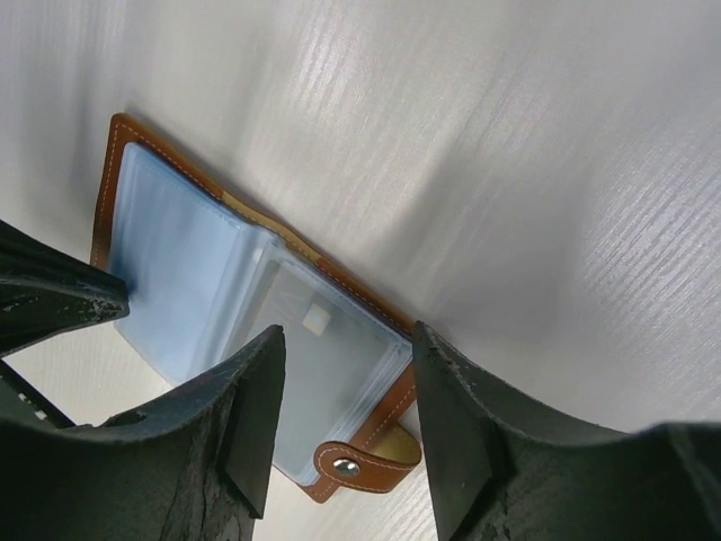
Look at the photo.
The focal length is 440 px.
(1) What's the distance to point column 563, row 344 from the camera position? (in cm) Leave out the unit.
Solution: 13.5
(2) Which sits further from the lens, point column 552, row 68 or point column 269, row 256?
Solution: point column 269, row 256
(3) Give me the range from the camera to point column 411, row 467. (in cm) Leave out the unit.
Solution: 16.6
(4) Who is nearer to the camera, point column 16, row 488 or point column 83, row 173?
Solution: point column 16, row 488
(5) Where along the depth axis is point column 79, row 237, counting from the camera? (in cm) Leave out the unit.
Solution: 21.6
